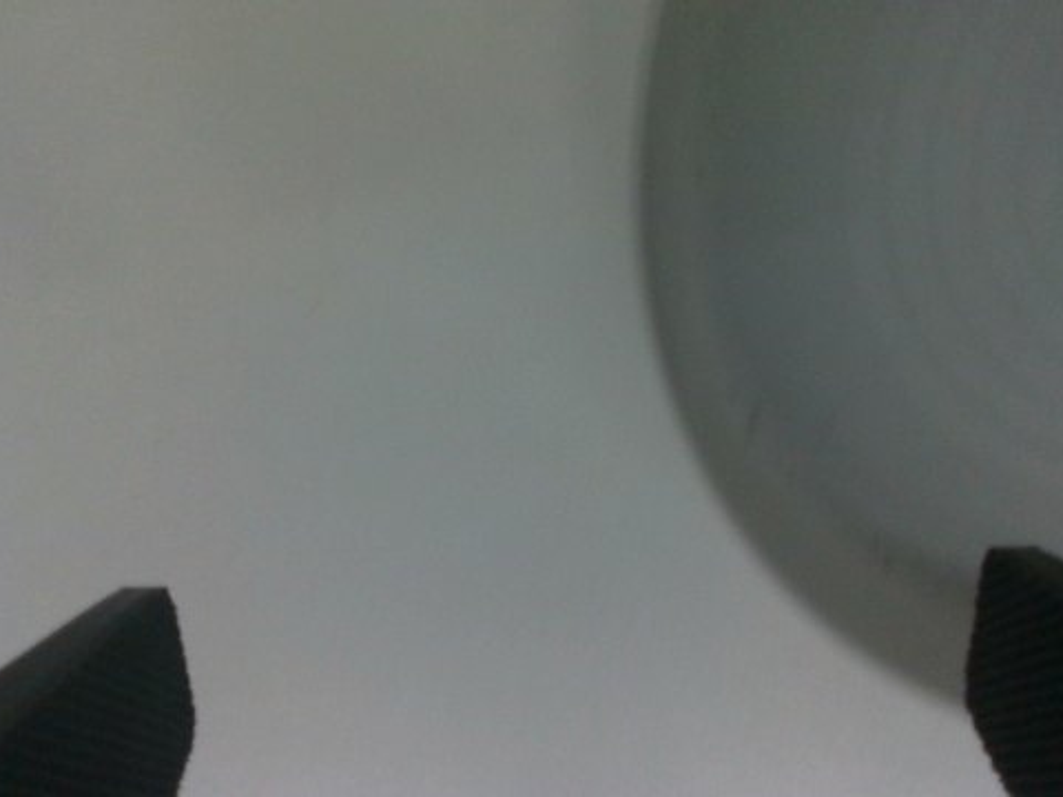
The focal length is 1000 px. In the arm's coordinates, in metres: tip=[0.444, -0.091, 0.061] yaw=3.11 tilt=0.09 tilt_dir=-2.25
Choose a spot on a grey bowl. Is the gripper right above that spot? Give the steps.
Grey bowl: pixel (975, 333)
Going straight down, the gripper lands at: (537, 495)
Error right in the picture: about 0.072 m
Error up in the picture: about 0.025 m
Picture right, in the arm's axes = (cos(yaw), sin(yaw)) = (cos(3.11), sin(3.11)) = (-1.000, 0.032)
Picture up, in the arm's axes = (-sin(yaw), cos(yaw)) = (-0.032, -1.000)
Move = error right * picture right + error up * picture up = 0.072 * (-1.000, 0.032) + 0.025 * (-0.032, -1.000) = (-0.073, -0.023) m
Goal = tip + move = (0.444, -0.091) + (-0.073, -0.023) = (0.371, -0.114) m
Distance to move = sqrt((-0.073)^2 + (-0.023)^2) = 0.077 m
Lined up (within 0.02 m)? 0.077 >= 0.02, so no
